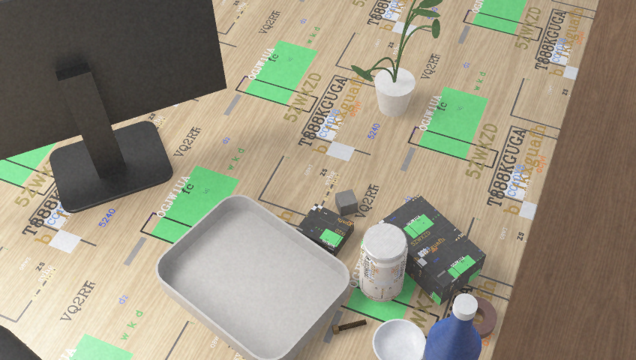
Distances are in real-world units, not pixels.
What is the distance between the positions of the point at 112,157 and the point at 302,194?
0.370 metres

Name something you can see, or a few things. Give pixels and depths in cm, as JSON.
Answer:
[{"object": "bowl", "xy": [399, 340], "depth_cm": 122.7}, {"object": "jar", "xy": [382, 262], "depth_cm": 116.7}]

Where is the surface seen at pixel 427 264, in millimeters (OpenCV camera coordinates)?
(186, 143, 1244)

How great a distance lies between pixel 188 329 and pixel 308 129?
1.605 feet

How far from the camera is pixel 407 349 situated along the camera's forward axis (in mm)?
1217

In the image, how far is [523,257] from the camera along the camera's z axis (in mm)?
2155

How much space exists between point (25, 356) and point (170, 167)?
2.494ft

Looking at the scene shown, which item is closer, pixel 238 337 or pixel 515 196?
pixel 238 337

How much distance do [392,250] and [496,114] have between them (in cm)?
50.5

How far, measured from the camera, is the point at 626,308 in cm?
205.0

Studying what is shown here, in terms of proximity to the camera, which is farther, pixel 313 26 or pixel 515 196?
pixel 313 26

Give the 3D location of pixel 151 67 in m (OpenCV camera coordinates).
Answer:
(-0.297, -0.202, 1.315)

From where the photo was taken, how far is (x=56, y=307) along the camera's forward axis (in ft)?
4.205

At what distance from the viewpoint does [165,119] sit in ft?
5.055

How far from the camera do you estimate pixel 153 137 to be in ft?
4.916

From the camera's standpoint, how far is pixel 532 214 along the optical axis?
1.379 m

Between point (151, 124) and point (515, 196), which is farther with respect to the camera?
point (151, 124)

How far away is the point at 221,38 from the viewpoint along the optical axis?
5.534 feet
